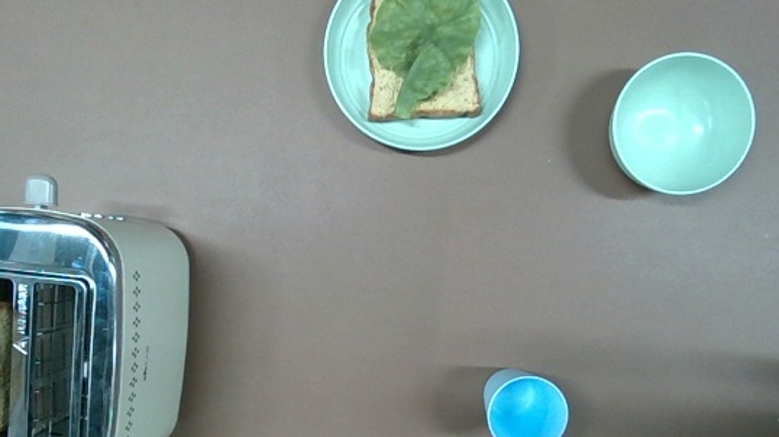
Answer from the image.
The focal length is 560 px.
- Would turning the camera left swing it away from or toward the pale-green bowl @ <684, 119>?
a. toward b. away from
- b. away from
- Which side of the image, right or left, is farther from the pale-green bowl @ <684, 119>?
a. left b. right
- a. left
